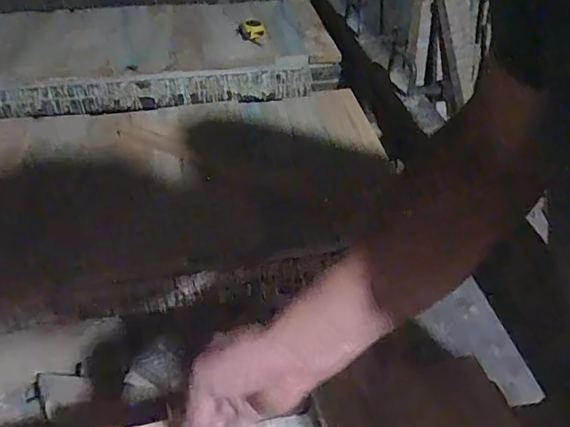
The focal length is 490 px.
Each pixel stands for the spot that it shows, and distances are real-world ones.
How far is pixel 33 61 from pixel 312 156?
702 mm

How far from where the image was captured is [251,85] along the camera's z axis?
3.855 ft

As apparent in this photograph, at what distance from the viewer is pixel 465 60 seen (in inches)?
66.20

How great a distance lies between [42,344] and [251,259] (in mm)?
609

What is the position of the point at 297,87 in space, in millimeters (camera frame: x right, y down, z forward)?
(30, -310, 1190)

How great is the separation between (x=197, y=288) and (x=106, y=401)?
1.766 feet

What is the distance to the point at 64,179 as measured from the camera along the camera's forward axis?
927 mm

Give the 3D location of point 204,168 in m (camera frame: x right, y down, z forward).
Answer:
(-0.160, -0.091, 0.983)

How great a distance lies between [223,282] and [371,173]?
0.463 m

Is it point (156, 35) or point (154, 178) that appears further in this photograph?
point (156, 35)

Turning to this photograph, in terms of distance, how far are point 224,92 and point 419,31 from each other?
2.835ft

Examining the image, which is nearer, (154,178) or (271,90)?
(154,178)

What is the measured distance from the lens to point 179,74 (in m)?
1.151

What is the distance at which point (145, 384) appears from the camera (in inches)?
45.34

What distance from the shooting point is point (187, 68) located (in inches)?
45.40

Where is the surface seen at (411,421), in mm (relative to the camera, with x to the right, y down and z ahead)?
(150, 245, 605)

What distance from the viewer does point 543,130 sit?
0.647 meters

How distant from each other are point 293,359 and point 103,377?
85.3cm

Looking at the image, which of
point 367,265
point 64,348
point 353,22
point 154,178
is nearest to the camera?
point 367,265

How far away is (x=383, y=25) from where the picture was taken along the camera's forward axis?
1543mm

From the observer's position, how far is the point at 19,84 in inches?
43.03

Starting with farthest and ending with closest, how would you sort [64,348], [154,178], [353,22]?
1. [353,22]
2. [64,348]
3. [154,178]

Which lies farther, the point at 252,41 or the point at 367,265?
the point at 252,41
